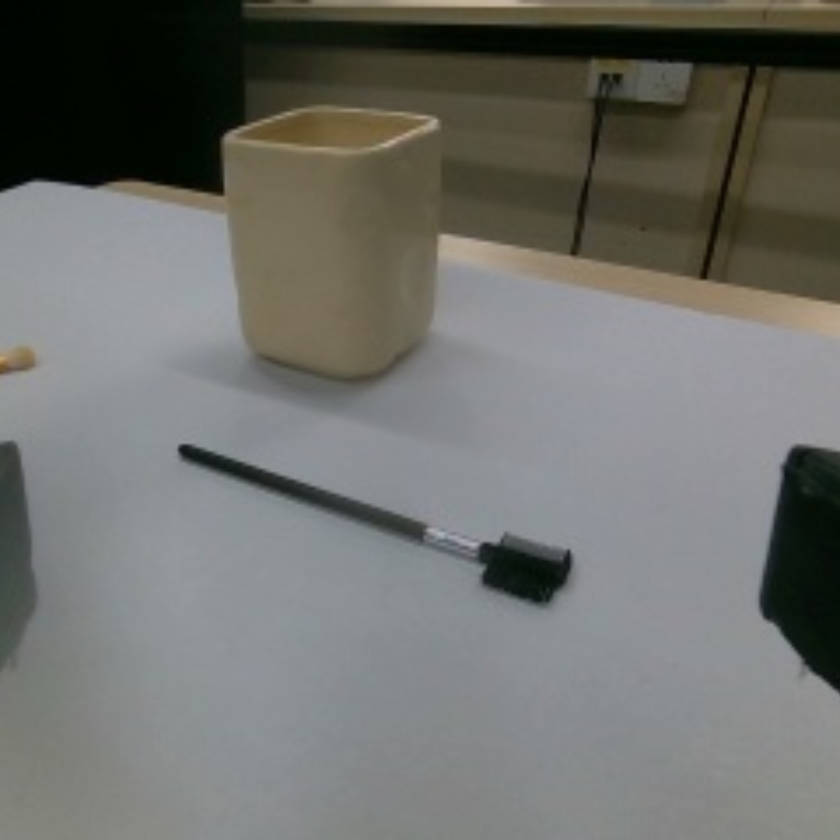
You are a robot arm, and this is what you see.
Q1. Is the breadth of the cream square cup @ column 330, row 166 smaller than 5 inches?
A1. Yes

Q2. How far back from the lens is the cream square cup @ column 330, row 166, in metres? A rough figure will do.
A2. Approximately 0.31 metres

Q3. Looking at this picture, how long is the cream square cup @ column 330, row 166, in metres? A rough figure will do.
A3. Approximately 0.14 metres

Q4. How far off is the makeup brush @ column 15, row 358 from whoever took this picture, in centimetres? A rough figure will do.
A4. Approximately 39 centimetres

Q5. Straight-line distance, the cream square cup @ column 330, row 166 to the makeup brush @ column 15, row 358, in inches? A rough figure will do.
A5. Approximately 8 inches

